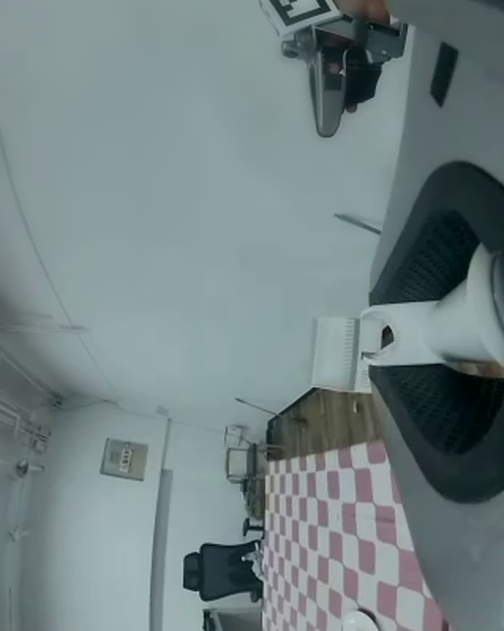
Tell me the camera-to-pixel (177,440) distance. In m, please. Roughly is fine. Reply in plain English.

Its depth is about 2.8 meters.

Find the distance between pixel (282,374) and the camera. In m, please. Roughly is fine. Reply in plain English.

Roughly 2.0 meters from the viewpoint.

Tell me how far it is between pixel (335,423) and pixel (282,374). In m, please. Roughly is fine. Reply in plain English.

Approximately 0.6 meters.

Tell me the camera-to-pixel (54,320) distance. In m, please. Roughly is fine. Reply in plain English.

About 1.5 meters from the camera.

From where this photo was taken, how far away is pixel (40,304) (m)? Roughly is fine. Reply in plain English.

That's 1.3 meters.

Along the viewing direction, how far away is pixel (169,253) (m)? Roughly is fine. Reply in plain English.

Looks like 1.1 meters.

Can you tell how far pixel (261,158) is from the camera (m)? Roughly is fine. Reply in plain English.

Somewhere near 0.8 meters.

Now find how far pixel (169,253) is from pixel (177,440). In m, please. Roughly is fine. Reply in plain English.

Roughly 2.6 meters in a straight line.

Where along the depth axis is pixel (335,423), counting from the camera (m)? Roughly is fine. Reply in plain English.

I'd estimate 1.8 meters.

